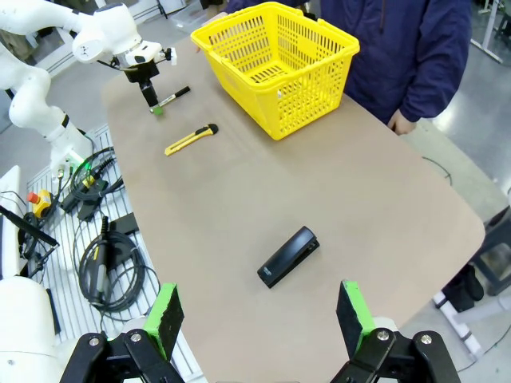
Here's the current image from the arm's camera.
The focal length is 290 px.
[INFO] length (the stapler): 11.2 cm
